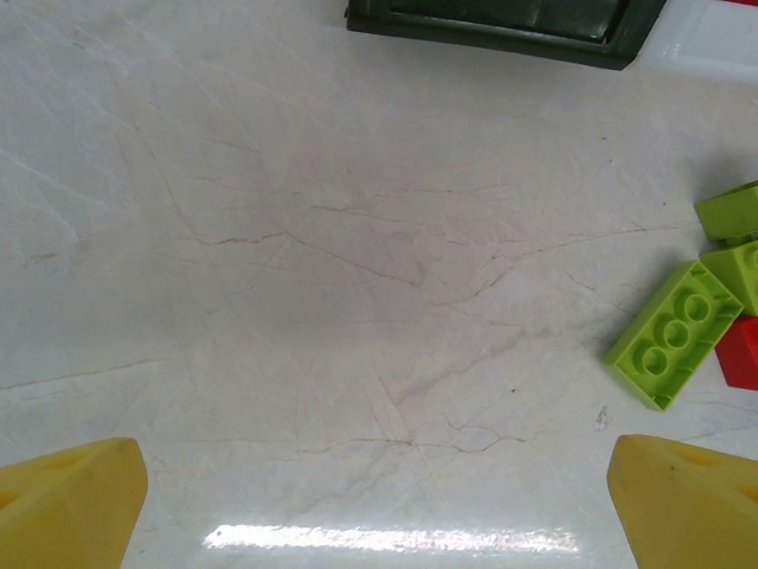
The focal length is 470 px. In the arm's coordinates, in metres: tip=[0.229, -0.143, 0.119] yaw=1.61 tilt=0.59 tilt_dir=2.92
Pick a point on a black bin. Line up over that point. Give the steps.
Black bin: at (498, 21)
Where the gripper would land: (332, 399)
Offset right in the picture ~ 0.061 m
Offset up in the picture ~ 0.148 m
Picture right, in the arm's axes = (cos(yaw), sin(yaw)) = (cos(1.61), sin(1.61)) = (-0.039, 0.999)
Picture up, in the arm's axes = (-sin(yaw), cos(yaw)) = (-0.999, -0.039)
Move = offset right * picture right + offset up * picture up = 0.061 * (-0.039, 0.999) + 0.148 * (-0.999, -0.039) = (-0.150, 0.055) m
New position = tip + move = (0.229, -0.143) + (-0.150, 0.055) = (0.079, -0.088) m
Length of the move = sqrt((-0.150)**2 + 0.055**2) = 0.160 m
Already lined up (within 0.02 m)? 0.160 >= 0.02, so no
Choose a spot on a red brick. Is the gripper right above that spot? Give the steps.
Red brick: at (742, 353)
Where the gripper would land: (332, 399)
Offset right in the picture ~ 0.183 m
Offset up in the picture ~ 0.017 m
Picture right, in the arm's axes = (cos(yaw), sin(yaw)) = (cos(1.61), sin(1.61)) = (-0.039, 0.999)
Picture up, in the arm's axes = (-sin(yaw), cos(yaw)) = (-0.999, -0.039)
Move = offset right * picture right + offset up * picture up = 0.183 * (-0.039, 0.999) + 0.017 * (-0.999, -0.039) = (-0.024, 0.182) m
New position = tip + move = (0.229, -0.143) + (-0.024, 0.182) = (0.205, 0.039) m
Length of the move = sqrt((-0.024)**2 + 0.182**2) = 0.184 m
Lined up (within 0.02 m)? 0.184 >= 0.02, so no
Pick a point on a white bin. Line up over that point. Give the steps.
White bin: at (711, 40)
Where the gripper would land: (332, 399)
Offset right in the picture ~ 0.149 m
Offset up in the picture ~ 0.143 m
Picture right, in the arm's axes = (cos(yaw), sin(yaw)) = (cos(1.61), sin(1.61)) = (-0.039, 0.999)
Picture up, in the arm's axes = (-sin(yaw), cos(yaw)) = (-0.999, -0.039)
Move = offset right * picture right + offset up * picture up = 0.149 * (-0.039, 0.999) + 0.143 * (-0.999, -0.039) = (-0.149, 0.143) m
New position = tip + move = (0.229, -0.143) + (-0.149, 0.143) = (0.080, 0.000) m
Length of the move = sqrt((-0.149)**2 + 0.143**2) = 0.207 m
Already lined up (within 0.02 m)? 0.207 >= 0.02, so no
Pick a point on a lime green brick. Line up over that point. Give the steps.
Lime green brick: at (672, 350)
Where the gripper would land: (332, 399)
Offset right in the picture ~ 0.153 m
Offset up in the picture ~ 0.018 m
Picture right, in the arm's axes = (cos(yaw), sin(yaw)) = (cos(1.61), sin(1.61)) = (-0.039, 0.999)
Picture up, in the arm's axes = (-sin(yaw), cos(yaw)) = (-0.999, -0.039)
Move = offset right * picture right + offset up * picture up = 0.153 * (-0.039, 0.999) + 0.018 * (-0.999, -0.039) = (-0.024, 0.152) m
New position = tip + move = (0.229, -0.143) + (-0.024, 0.152) = (0.205, 0.009) m
Length of the move = sqrt((-0.024)**2 + 0.152**2) = 0.154 m
Already lined up (within 0.02 m)? 0.154 >= 0.02, so no
